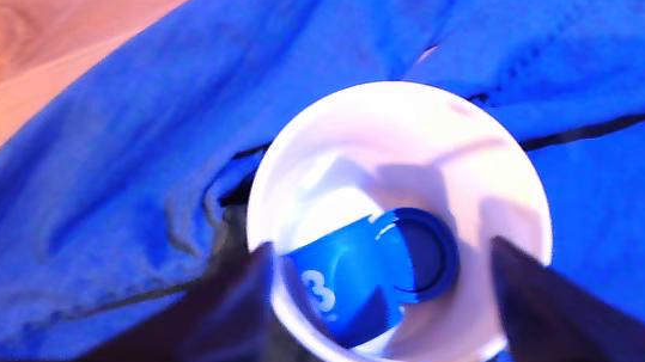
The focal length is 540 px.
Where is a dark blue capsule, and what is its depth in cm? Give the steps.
Location: (373, 269)
Opposite edges: (352, 223), (400, 323)
Span in the image = √((400 − 352)² + (323 − 223)²) = 111 px
True span ≈ 3.4 cm
Depth = focal length × true span ÷ span in the image = 540 × 3.4 ÷ 111 = 16.5 cm
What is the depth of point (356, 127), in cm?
17.0
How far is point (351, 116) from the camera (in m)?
0.165
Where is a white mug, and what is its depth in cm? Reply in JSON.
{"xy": [517, 203], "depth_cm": 15.5}
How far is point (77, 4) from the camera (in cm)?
25.6
